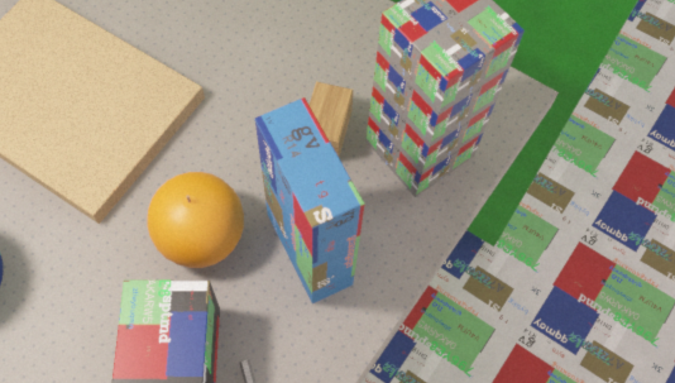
The distance from the point at (x=138, y=363) to the box at (x=437, y=77) is 29.8 cm.
The distance from the point at (x=644, y=48) to the point at (x=56, y=103) is 145.4 cm.
The distance from the point at (x=233, y=199) to the point at (x=188, y=272) is 8.4 cm.
The distance from the point at (x=293, y=194) to the point at (x=239, y=96) is 25.7 cm.
The estimated depth of the point at (x=233, y=199) from the camera is 64.8 cm.
Between the point at (x=188, y=272) and the point at (x=138, y=363), the one more in the foreground is the point at (x=138, y=363).
Depth-wise, the point at (x=56, y=103) exceeds the box at (x=437, y=77) by 17.5 cm.
